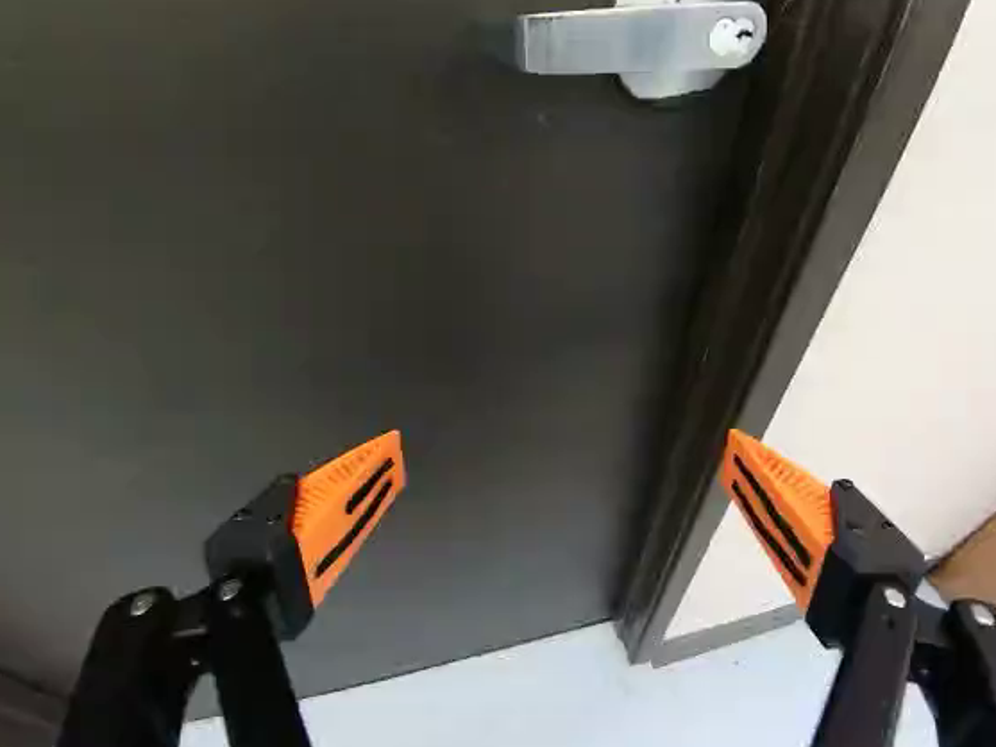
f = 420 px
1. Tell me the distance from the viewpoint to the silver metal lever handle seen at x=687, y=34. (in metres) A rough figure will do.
0.20 m or so.
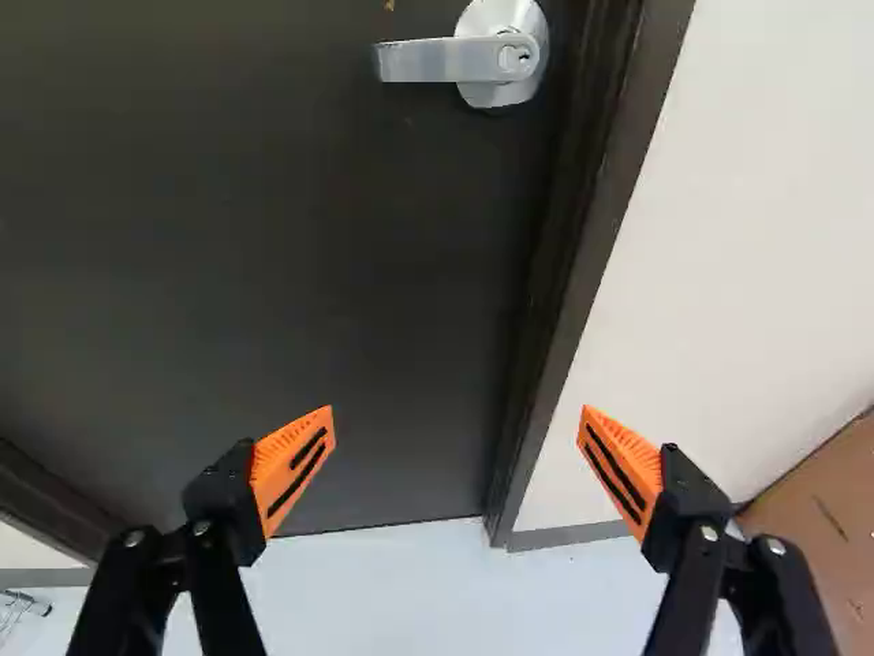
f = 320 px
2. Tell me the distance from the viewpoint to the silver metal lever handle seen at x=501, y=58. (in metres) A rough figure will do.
0.23 m or so.
